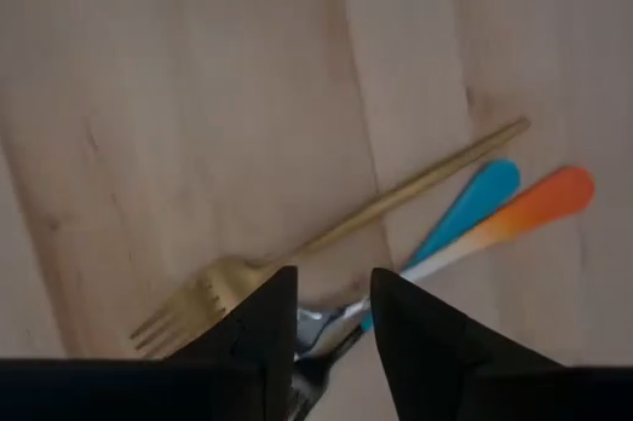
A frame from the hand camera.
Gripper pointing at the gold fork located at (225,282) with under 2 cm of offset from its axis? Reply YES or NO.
NO
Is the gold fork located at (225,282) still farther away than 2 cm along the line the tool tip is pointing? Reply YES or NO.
YES
